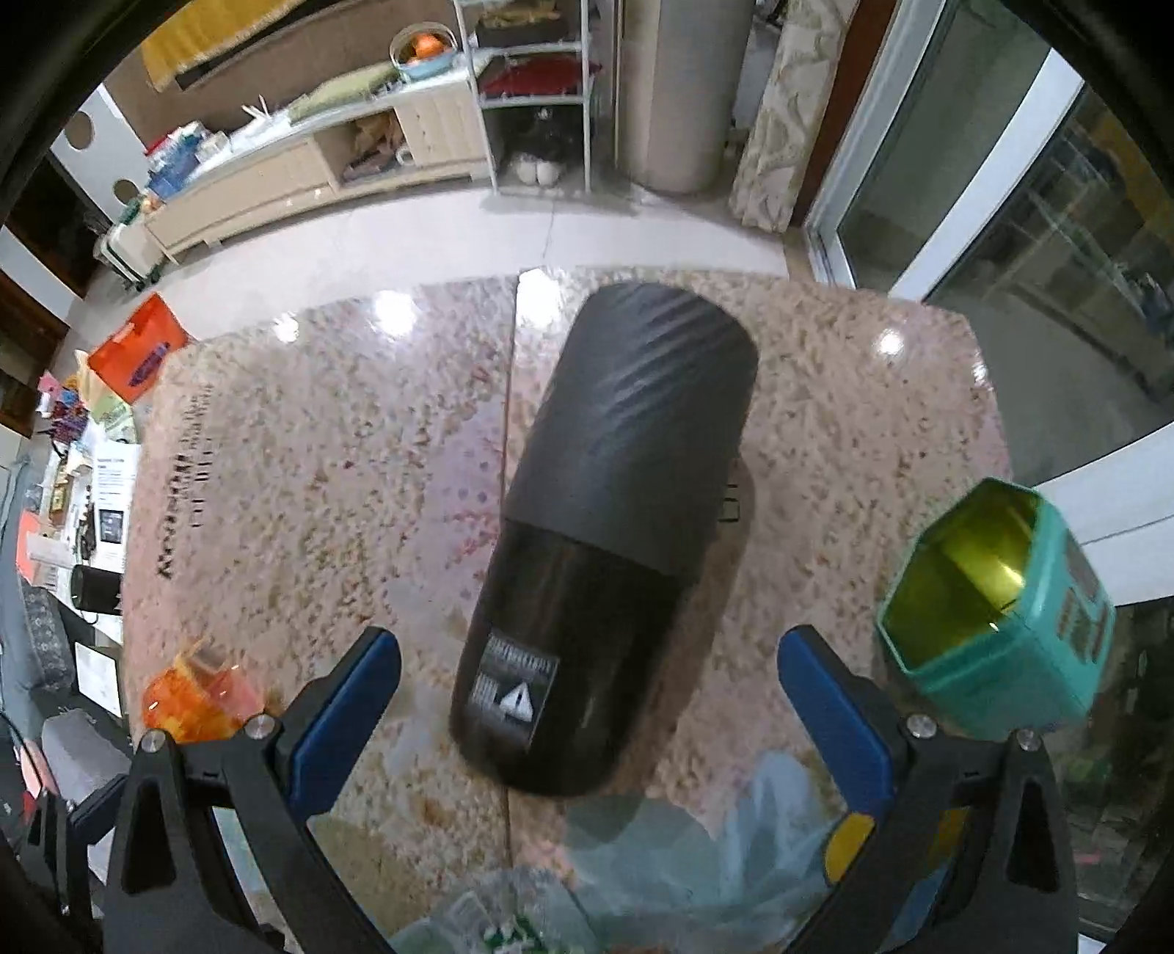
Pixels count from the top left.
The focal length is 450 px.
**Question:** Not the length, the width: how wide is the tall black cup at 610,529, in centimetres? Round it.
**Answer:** Around 6 centimetres

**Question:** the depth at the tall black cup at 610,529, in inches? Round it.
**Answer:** Around 5 inches

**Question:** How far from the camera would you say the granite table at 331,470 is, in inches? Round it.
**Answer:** Around 8 inches

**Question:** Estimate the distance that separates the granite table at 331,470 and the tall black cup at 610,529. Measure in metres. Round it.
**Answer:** Around 0.16 metres

